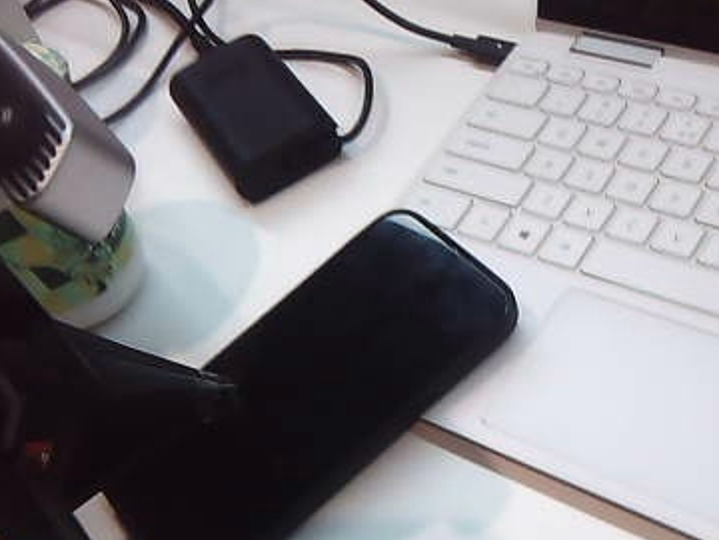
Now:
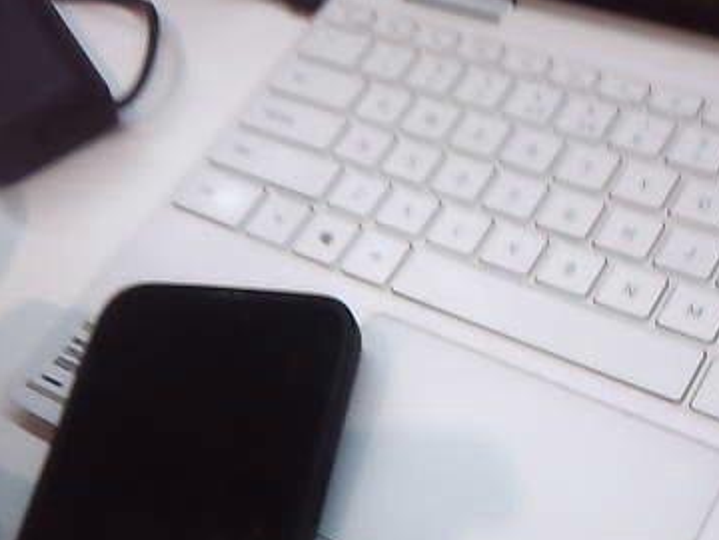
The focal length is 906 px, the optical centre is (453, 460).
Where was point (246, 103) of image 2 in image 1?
[449, 135]
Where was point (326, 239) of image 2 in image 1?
[524, 235]
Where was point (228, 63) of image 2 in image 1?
[428, 105]
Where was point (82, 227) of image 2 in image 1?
[322, 232]
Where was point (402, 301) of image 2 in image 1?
[589, 278]
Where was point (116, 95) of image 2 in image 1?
[342, 131]
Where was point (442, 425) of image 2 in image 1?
[630, 367]
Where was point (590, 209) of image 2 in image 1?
out of view
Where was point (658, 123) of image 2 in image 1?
out of view
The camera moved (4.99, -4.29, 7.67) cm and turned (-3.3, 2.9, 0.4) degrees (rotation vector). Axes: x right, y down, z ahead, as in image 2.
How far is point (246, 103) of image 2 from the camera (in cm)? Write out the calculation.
In image 1: (449, 135)
Lens distortion: small
Corrected for the turn = (449, 135) rotated by (3.3, -2.9, -0.4) degrees = (400, 74)
Shift in x = 400 - 246 = 154 px
Pixels from centre = 400 - 453 = -53 px
Depth = (focal length * move right - pixels from centre * move ahead) / shift = (906 * 4.99 - (-53) * 7.67) / 154 = (4520.94 - (-406.51)) / 154 = 4927.45 / 154 = 32.0 cm
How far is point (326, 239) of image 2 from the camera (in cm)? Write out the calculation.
In image 1: (524, 235)
Lens distortion: small
Corrected for the turn = (524, 235) rotated by (3.3, -2.9, -0.4) degrees = (477, 179)
Shift in x = 477 - 326 = 151 px
Pixels from centre = 477 - 453 = 24 px
Depth = (focal length * move right - pixels from centre * move ahead) / shift = (906 * 4.99 - 24 * 7.67) / 151 = (4520.94 - 184.08) / 151 = 4336.86 / 151 = 28.7 cm
